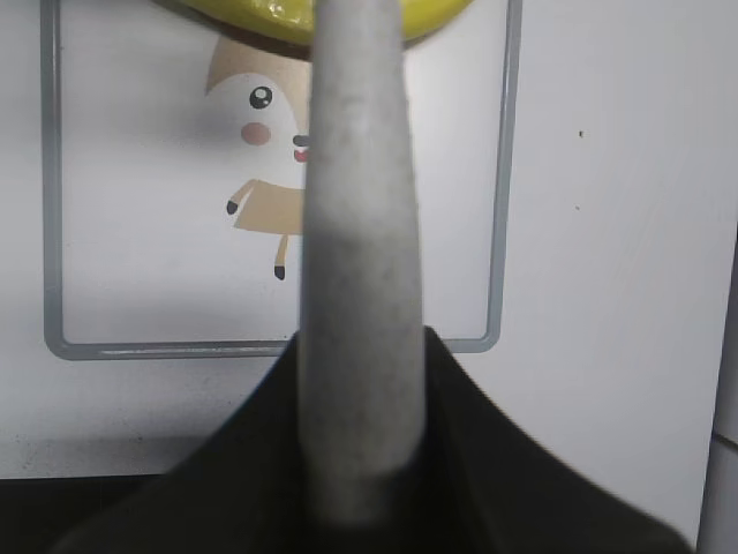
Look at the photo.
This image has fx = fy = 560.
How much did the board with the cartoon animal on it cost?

I can't tell its price from the photo.

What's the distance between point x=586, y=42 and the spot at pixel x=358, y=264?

27.1 cm

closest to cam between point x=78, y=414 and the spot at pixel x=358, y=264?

The spot at pixel x=358, y=264

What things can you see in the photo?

A grey-rimmed white board with a cartoon animal, a shiny yellow object, a blurry grey bar with dark parts at its base, and a pale surface.

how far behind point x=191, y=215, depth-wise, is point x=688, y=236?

5.4 cm

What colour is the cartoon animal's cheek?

Pinkish brown.

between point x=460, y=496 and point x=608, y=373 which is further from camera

Point x=608, y=373

